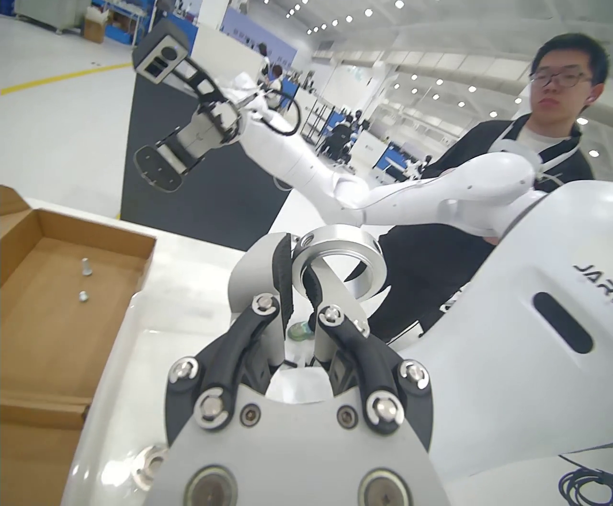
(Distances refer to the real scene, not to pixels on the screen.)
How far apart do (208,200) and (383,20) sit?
8134 millimetres

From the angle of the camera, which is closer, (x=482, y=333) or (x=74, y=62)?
(x=482, y=333)

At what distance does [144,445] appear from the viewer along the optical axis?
0.958 feet

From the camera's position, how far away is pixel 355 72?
232.62 inches

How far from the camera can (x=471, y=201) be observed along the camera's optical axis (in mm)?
389

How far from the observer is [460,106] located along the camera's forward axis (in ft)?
19.682

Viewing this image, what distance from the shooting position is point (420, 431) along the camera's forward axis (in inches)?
2.31

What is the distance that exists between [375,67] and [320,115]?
2251 millimetres

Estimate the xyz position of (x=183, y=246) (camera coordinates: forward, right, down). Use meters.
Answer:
(0.585, -0.298, -0.026)

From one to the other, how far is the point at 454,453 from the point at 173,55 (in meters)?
0.635

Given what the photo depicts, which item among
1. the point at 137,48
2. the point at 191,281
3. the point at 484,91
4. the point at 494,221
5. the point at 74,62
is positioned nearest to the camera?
the point at 137,48

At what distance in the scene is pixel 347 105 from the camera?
6.154 m

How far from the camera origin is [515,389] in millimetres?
241

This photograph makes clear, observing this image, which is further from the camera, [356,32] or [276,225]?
[356,32]

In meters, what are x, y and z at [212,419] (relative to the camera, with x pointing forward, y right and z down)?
(0.057, -0.022, 0.042)

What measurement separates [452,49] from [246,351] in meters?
8.978

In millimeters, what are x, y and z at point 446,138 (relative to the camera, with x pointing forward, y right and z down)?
(5714, 3785, -3031)

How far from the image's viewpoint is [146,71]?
10.12 inches

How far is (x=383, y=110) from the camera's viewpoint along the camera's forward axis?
6502 millimetres

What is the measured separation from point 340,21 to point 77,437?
857.9 centimetres

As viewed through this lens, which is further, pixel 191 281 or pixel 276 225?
pixel 276 225

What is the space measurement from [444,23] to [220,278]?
8675 mm

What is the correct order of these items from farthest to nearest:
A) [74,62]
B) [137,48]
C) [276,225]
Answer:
[74,62]
[276,225]
[137,48]
